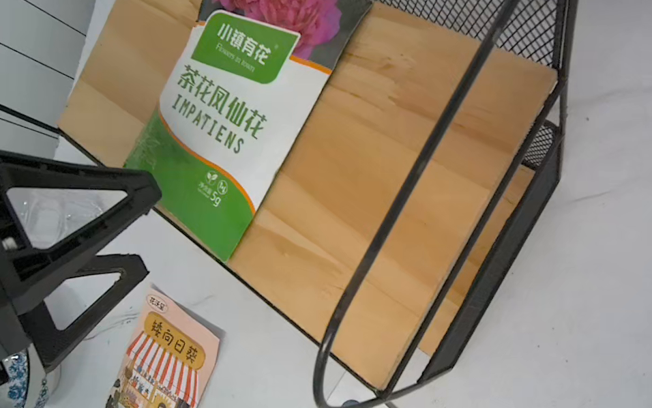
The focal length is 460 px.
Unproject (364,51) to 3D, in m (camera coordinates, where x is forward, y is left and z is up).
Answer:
(0.233, -0.021, 0.070)

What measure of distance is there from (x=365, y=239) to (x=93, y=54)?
0.246m

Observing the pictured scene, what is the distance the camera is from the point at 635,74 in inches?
12.66

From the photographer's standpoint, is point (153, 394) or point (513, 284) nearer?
point (513, 284)

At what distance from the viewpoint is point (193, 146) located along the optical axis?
27.3 centimetres

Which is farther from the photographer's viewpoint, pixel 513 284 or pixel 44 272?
pixel 513 284

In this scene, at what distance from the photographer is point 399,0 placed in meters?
0.232

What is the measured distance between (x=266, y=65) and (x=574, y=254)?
243mm

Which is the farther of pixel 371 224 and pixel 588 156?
pixel 588 156

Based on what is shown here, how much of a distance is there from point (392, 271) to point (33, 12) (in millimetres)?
657

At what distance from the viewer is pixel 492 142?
0.641 ft

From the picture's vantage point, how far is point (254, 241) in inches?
9.55

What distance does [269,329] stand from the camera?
42.3 centimetres

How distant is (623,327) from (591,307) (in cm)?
2.2

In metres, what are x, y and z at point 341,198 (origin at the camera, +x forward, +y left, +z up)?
(0.223, -0.009, 0.002)

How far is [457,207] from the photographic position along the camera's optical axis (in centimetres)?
19.6

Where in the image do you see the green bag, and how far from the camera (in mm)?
(221, 114), 267 mm

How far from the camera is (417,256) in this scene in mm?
200
